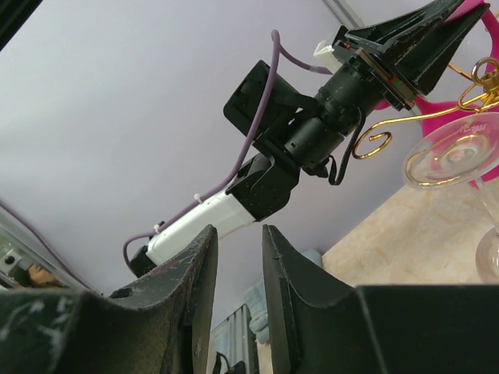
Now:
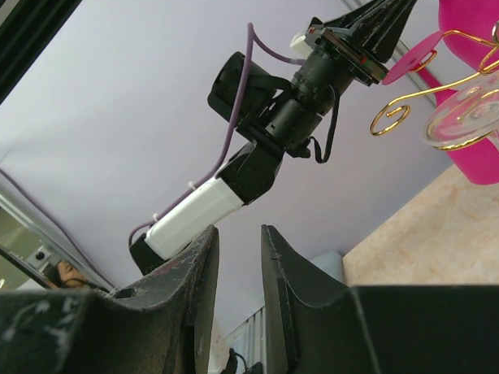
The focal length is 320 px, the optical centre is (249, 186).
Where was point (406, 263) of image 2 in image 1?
[384, 263]
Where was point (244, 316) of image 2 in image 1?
[225, 315]
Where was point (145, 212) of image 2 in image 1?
[122, 213]
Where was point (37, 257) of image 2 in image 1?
[7, 261]
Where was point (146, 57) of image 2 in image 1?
[123, 53]
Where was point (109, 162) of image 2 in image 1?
[84, 161]
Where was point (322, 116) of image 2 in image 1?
moved
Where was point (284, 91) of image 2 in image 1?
moved
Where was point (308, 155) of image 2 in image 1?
moved
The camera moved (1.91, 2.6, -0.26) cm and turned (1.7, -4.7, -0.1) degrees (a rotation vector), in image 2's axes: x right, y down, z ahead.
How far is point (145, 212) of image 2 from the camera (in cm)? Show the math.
Same point in image 1: (122, 213)
Lens distortion: small
Without the rotation = (122, 213) rotated by (-1.7, 4.7, 0.1) degrees = (151, 221)
Disparity in y = 221 - 212 = 9 px, too small to triangulate
Estimated depth ≈ 90.7 cm
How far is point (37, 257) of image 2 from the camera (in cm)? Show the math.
Same point in image 1: (7, 261)
Lens distortion: small
Without the rotation = (7, 261) rotated by (-1.7, 4.7, 0.1) degrees = (44, 266)
Disparity in y = 266 - 257 = 9 px, too small to triangulate
Estimated depth ≈ 92.4 cm
